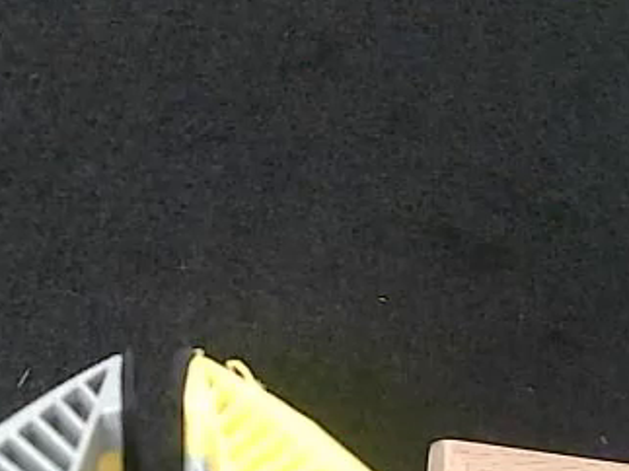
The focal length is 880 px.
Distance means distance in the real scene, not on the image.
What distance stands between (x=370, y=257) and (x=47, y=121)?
7.9 cm

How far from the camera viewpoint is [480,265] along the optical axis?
208 mm

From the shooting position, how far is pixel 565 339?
0.206m

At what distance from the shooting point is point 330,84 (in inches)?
8.55

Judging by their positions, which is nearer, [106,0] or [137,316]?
[137,316]

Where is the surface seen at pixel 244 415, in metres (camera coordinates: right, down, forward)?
(-0.010, 0.025, 0.123)

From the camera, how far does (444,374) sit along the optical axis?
0.195 m

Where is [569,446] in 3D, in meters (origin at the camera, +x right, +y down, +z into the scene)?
(0.053, 0.044, 0.196)

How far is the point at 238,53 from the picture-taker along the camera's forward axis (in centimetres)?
21.4

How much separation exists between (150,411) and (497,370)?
75 mm

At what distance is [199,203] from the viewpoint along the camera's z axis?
0.641 ft

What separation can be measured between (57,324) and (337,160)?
7.5 centimetres

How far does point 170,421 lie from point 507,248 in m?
0.088

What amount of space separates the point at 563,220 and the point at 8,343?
130 millimetres

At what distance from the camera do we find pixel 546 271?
211 millimetres

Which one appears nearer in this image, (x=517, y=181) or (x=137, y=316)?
(x=137, y=316)

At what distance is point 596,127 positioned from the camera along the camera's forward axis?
0.232 m

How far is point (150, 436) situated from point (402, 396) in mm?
54

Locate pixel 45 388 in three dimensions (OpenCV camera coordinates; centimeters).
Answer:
(-5.3, 3.1, 17.1)

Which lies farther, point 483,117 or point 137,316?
point 483,117

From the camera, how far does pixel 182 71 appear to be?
0.208 metres
